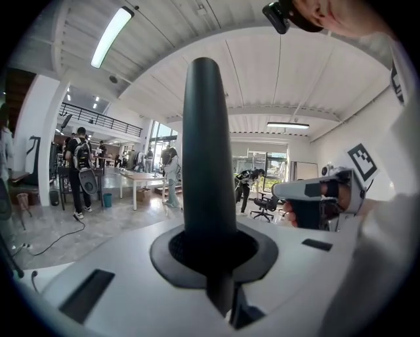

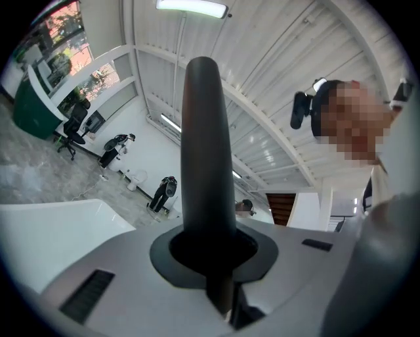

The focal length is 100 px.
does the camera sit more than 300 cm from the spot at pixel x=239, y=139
no
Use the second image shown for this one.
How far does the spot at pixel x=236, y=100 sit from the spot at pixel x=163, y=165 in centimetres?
Estimated: 351 cm.
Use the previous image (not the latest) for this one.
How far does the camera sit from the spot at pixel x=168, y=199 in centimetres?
247 cm.
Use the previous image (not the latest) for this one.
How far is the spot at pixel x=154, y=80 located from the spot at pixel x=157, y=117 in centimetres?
I'd say 164 cm.
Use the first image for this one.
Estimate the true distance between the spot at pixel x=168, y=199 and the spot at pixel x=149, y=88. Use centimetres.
About 285 cm.
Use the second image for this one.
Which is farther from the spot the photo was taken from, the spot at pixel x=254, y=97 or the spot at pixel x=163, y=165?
I think the spot at pixel x=163, y=165.
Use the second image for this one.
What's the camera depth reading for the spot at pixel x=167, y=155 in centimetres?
Roughly 393 cm from the viewpoint.
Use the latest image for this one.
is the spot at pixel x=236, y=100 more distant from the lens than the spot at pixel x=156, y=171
no
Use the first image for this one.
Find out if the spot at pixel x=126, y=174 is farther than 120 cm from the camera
yes
